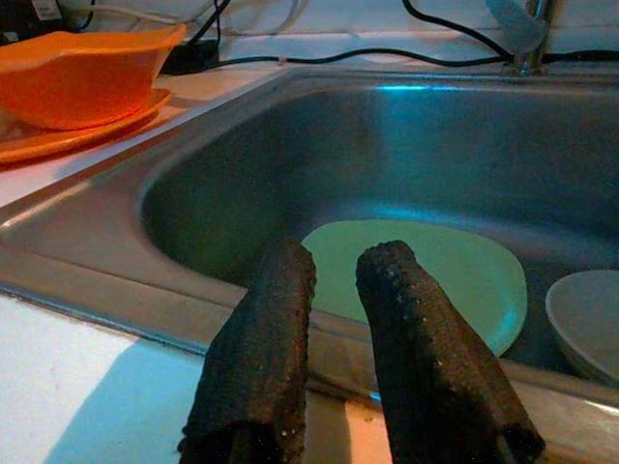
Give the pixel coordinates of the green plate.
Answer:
(469, 278)

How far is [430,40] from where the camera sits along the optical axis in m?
0.47

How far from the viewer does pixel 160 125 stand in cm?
32.4

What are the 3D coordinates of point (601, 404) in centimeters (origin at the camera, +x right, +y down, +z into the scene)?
(6.6, 4.1, 8.7)

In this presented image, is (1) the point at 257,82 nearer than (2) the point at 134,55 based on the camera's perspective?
No

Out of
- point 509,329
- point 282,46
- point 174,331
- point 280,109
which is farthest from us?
point 282,46

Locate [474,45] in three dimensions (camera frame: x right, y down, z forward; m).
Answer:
(0.190, -0.205, 0.448)

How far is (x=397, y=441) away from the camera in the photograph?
0.07 m

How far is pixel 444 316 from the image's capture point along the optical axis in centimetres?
6.9

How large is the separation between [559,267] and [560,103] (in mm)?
162

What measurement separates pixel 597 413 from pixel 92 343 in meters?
0.14

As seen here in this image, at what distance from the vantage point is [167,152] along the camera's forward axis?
0.27 m

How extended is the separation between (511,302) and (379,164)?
0.665 feet

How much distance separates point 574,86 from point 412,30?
0.644 ft

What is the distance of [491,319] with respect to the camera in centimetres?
32.9

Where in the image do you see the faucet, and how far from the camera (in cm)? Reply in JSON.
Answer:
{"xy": [517, 23], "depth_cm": 36.6}

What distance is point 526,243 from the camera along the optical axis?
16.55 inches

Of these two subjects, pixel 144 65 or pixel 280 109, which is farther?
pixel 280 109

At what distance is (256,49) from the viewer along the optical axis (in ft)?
1.78
